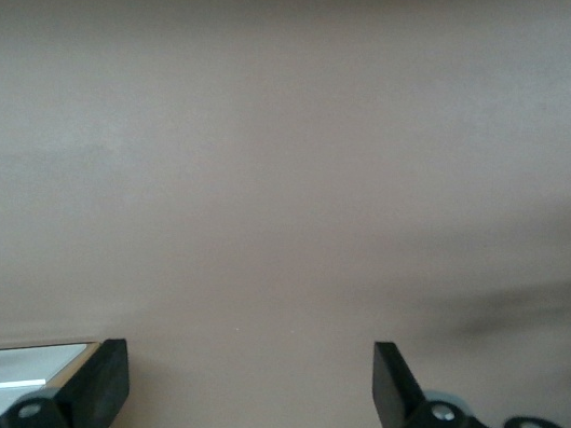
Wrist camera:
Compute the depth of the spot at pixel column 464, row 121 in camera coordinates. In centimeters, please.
Roughly 54.2 centimetres
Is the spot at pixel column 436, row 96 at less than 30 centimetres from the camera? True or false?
False
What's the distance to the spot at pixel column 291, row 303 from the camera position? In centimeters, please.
Roughly 56.9 centimetres
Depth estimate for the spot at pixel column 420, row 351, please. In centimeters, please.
Roughly 57.4 centimetres
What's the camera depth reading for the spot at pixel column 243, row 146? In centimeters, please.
Roughly 54.7 centimetres
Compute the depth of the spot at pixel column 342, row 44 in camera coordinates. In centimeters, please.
Roughly 53.3 centimetres
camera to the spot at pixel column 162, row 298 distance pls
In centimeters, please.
Roughly 57.0 centimetres
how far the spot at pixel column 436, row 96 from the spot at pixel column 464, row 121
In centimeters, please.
Roughly 4.9 centimetres
